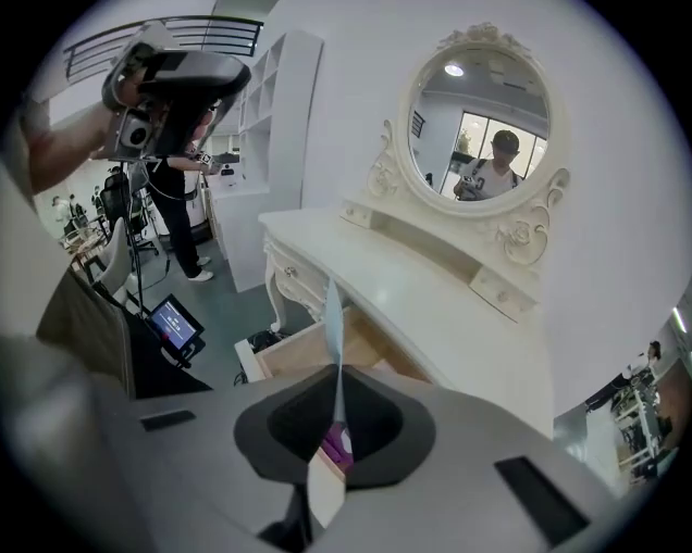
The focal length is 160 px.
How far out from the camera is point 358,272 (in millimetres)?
360

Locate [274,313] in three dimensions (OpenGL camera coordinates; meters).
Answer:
(-0.527, -0.273, -1.143)

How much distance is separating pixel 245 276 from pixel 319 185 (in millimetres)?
893

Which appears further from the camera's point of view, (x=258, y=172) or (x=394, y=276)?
(x=258, y=172)

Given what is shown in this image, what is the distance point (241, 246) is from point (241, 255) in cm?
7.9

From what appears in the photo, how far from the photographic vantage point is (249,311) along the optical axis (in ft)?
3.638

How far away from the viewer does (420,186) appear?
19.95 inches

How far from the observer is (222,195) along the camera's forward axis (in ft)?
2.802

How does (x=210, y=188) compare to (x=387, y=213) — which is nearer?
(x=387, y=213)

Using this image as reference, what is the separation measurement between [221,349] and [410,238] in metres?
1.226

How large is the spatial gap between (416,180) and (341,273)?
45.0 cm

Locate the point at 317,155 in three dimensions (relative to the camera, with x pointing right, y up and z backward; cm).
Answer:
(-18.0, 77.3, -91.2)

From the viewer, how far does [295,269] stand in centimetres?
48.1

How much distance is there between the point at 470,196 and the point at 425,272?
0.291 meters

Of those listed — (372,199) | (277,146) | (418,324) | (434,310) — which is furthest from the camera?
(277,146)

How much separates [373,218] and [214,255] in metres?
1.831

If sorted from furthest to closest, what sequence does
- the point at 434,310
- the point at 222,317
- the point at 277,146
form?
1. the point at 222,317
2. the point at 277,146
3. the point at 434,310

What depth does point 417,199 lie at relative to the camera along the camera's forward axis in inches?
21.03

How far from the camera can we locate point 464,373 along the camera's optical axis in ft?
0.649

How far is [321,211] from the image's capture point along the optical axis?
27.67 inches

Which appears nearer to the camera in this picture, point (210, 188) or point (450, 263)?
point (450, 263)

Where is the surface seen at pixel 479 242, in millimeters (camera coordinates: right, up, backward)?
(412, 107, -427)

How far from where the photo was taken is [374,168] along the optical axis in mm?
603
